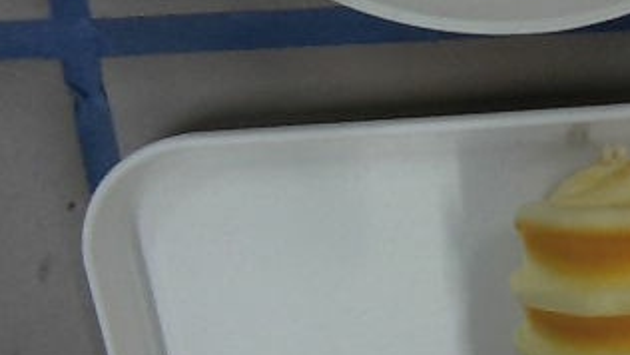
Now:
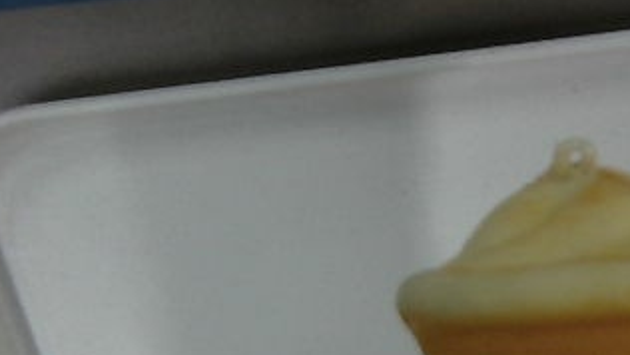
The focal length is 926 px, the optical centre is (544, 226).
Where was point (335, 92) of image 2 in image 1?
[436, 136]
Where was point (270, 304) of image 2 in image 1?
[364, 307]
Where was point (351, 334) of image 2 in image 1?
[430, 336]
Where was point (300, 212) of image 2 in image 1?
[397, 232]
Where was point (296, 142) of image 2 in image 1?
[399, 174]
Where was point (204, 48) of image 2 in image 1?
[330, 94]
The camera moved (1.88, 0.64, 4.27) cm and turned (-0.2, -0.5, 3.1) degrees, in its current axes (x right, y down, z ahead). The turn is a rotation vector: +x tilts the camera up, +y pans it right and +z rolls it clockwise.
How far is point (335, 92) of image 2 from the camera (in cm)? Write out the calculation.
Match in image 1: (436, 136)
Lens distortion: small
Without the rotation = (436, 136) rotated by (0.2, 0.5, -3.1) degrees = (439, 139)
Shift in x = 439 - 335 = 104 px
Pixels from centre = 439 - 544 = -105 px
Depth = (focal length * move right - pixels from centre * move ahead) / shift = (926 * 1.88 - (-105) * 4.27) / 104 = (1740.88 - (-448.35)) / 104 = 2189.23 / 104 = 21.1 cm
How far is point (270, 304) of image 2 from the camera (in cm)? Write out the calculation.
Match in image 1: (364, 307)
Lens distortion: small
Without the rotation = (364, 307) rotated by (0.2, 0.5, -3.1) degrees = (377, 313)
Shift in x = 377 - 270 = 107 px
Pixels from centre = 377 - 544 = -167 px
Depth = (focal length * move right - pixels from centre * move ahead) / shift = (926 * 1.88 - (-167) * 4.27) / 107 = (1740.88 - (-713.09)) / 107 = 2453.97 / 107 = 22.9 cm
